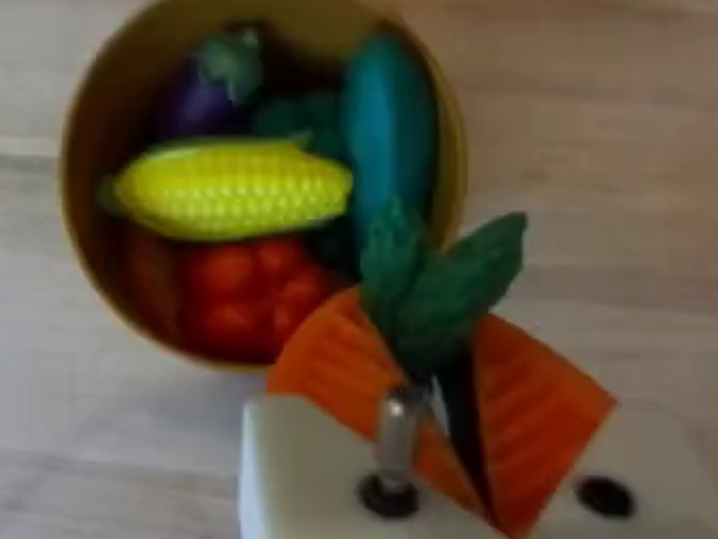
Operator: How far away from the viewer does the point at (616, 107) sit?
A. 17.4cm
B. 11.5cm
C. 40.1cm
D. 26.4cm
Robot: C
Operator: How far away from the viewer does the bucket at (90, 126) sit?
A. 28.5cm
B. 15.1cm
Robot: A
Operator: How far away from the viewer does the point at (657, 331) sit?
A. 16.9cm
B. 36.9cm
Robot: B
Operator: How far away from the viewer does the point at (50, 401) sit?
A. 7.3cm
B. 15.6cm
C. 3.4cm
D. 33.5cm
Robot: D
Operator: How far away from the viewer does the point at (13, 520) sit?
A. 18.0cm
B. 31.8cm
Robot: B
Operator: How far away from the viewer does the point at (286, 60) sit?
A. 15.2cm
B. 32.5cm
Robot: B
